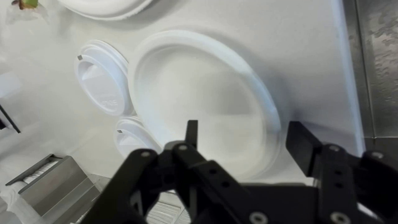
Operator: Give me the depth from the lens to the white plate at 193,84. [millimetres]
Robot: 193
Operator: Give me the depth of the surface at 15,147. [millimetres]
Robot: 813
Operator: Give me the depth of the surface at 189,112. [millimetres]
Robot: 215
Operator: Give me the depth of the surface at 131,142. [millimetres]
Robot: 281
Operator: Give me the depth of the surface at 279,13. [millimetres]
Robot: 133
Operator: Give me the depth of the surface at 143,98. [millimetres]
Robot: 224
